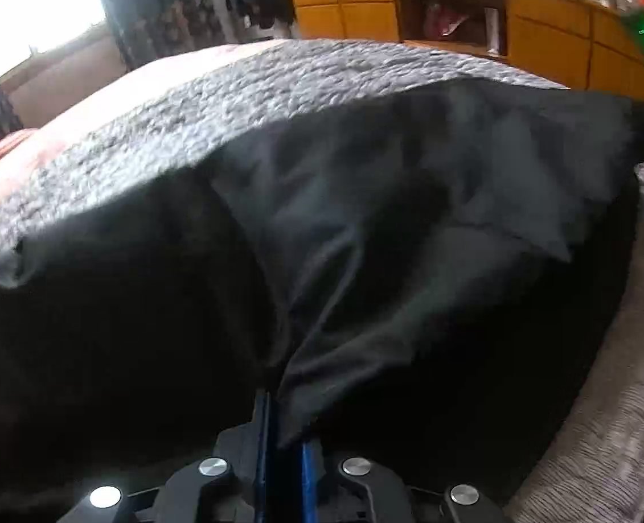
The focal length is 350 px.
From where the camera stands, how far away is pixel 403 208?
0.507 feet

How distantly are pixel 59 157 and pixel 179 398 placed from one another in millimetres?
669

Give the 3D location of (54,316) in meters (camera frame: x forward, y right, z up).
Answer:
(0.125, -0.122, -0.022)

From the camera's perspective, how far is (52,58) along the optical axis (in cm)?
179.8

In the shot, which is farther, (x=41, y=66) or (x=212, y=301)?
(x=41, y=66)

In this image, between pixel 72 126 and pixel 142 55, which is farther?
pixel 142 55

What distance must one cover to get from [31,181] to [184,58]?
0.737 metres

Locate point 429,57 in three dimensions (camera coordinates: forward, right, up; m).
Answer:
(0.491, 0.183, 0.340)

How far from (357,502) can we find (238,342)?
0.280ft

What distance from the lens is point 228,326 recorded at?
137 millimetres

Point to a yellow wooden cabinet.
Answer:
(455, 13)

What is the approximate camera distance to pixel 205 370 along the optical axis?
133mm

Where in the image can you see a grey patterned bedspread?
(227, 93)

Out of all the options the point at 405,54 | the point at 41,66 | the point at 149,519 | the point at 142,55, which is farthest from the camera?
the point at 142,55

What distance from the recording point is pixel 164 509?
51 millimetres

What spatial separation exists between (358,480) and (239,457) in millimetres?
31

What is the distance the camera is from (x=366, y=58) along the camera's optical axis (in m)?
0.514

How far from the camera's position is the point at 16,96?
1702 millimetres

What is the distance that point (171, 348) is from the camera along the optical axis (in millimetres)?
133
